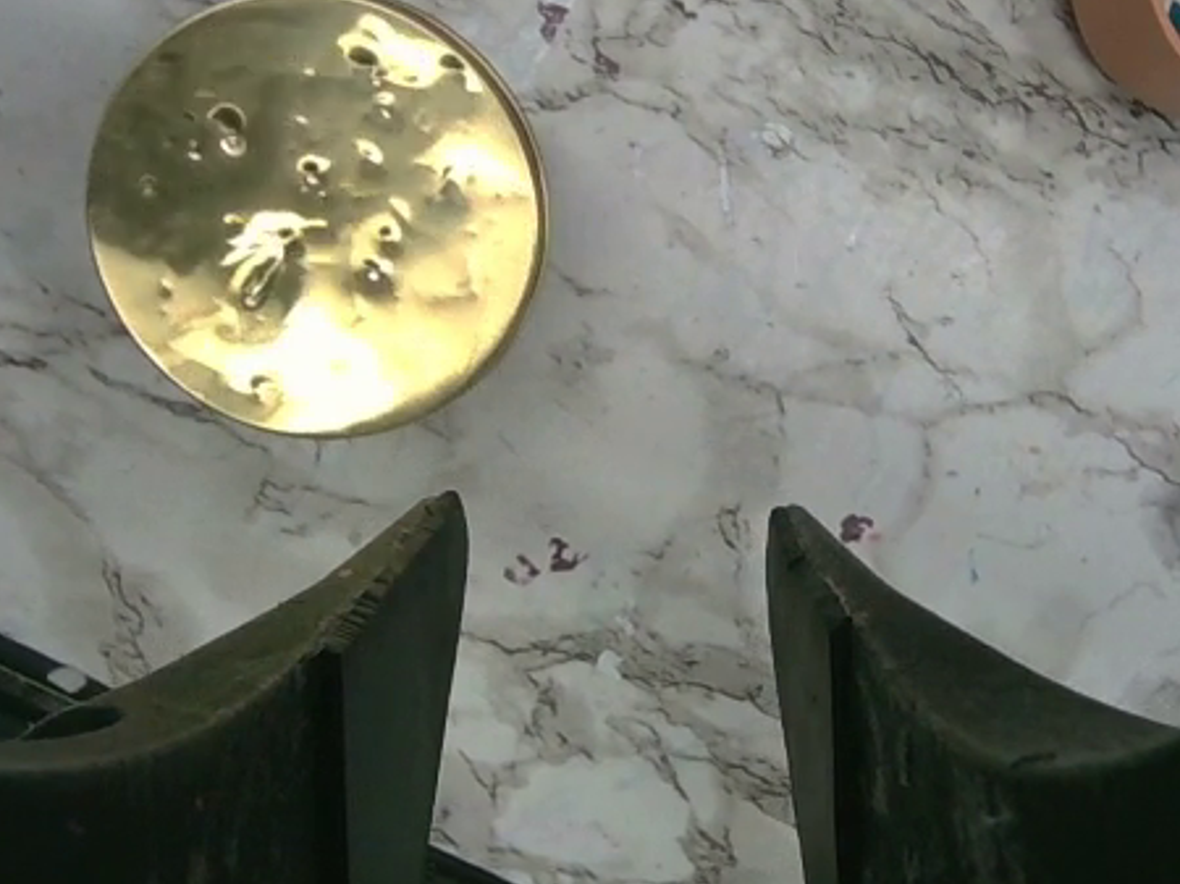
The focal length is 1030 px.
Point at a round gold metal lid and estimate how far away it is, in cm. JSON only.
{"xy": [315, 195], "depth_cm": 18.8}
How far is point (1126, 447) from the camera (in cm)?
28.3
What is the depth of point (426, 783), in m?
0.125
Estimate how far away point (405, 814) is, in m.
0.114
